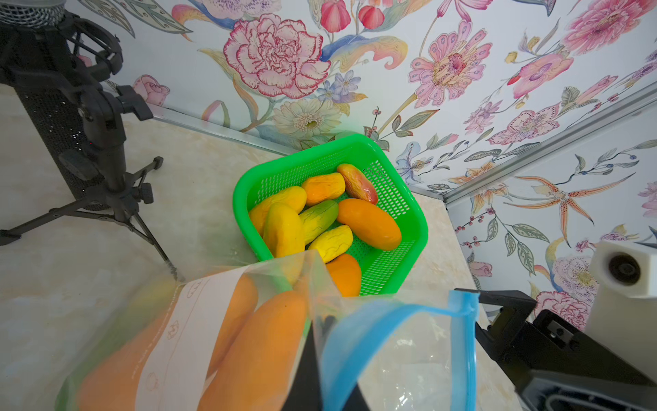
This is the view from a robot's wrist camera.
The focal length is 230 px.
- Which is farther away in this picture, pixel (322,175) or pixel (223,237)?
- pixel (322,175)
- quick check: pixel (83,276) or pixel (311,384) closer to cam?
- pixel (311,384)
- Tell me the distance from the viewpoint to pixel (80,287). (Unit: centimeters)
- 24.7 centimetres
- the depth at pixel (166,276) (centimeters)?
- 29.3 centimetres
